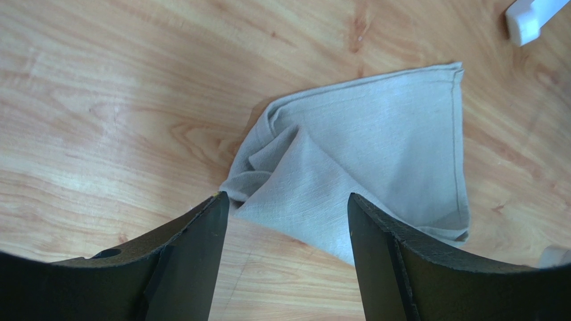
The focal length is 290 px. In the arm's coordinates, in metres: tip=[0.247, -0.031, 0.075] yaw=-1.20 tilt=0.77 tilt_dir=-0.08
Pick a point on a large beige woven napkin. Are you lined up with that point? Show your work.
Large beige woven napkin: pixel (359, 136)
Going straight down, the gripper lands at: (256, 175)
Gap right in the picture ~ 0.093 m
Gap up in the picture ~ 0.023 m
Picture right, in the arm's axes = (cos(yaw), sin(yaw)) = (cos(-1.20), sin(-1.20)) = (0.362, -0.932)
Picture up, in the arm's axes = (-sin(yaw), cos(yaw)) = (0.932, 0.362)
Move = gap right * picture right + gap up * picture up = 0.093 * (0.362, -0.932) + 0.023 * (0.932, 0.362) = (0.055, -0.078) m
Target = tip + move = (0.247, -0.031) + (0.055, -0.078) = (0.302, -0.109) m
Length of the move = sqrt(0.055**2 + (-0.078)**2) = 0.095 m
Lined up (within 0.02 m)? 0.095 >= 0.02, so no
